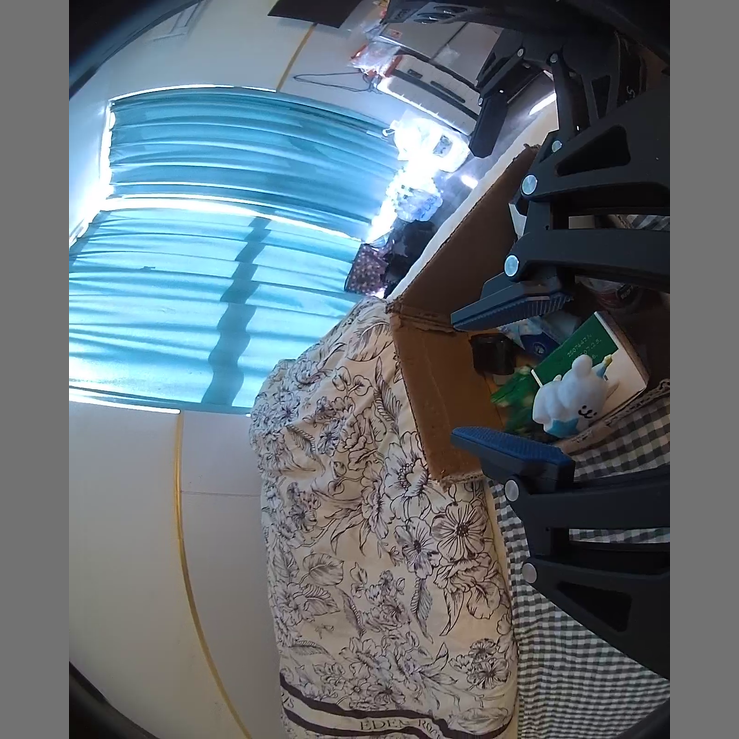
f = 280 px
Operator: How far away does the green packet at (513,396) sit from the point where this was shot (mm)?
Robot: 311
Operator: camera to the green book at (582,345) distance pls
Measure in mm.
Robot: 196
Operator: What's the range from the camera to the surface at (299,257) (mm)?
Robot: 1748
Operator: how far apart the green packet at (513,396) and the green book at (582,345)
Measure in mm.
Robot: 125
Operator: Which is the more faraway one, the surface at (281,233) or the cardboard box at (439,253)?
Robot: surface at (281,233)
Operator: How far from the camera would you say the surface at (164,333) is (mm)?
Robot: 1073
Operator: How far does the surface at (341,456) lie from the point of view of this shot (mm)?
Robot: 484
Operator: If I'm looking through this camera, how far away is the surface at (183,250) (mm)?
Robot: 1290
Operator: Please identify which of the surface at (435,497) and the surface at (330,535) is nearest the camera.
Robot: surface at (435,497)
